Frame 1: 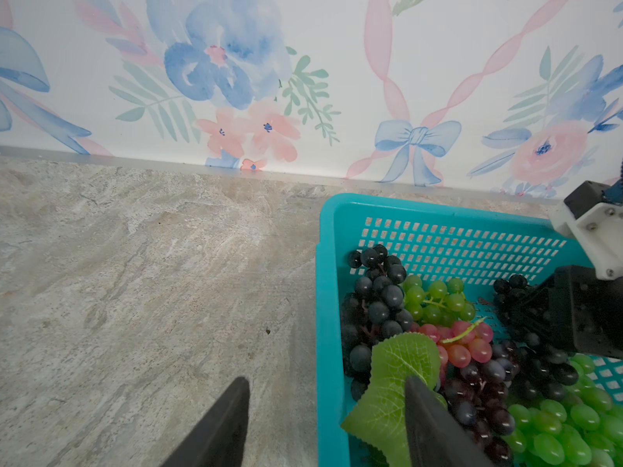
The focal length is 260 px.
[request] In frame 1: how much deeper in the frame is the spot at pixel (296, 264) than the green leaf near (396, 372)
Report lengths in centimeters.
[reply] 17.1 cm
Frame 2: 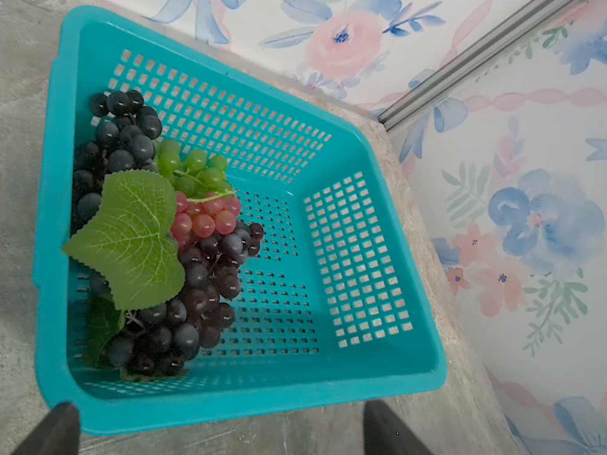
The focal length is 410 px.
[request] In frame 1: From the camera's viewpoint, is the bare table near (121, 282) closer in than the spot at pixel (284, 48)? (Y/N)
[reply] Y
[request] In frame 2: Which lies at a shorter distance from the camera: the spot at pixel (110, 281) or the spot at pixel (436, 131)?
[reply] the spot at pixel (110, 281)
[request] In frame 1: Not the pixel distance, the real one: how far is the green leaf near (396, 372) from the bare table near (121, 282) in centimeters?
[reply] 27.9 cm
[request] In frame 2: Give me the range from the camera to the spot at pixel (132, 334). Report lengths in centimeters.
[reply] 26.6 cm
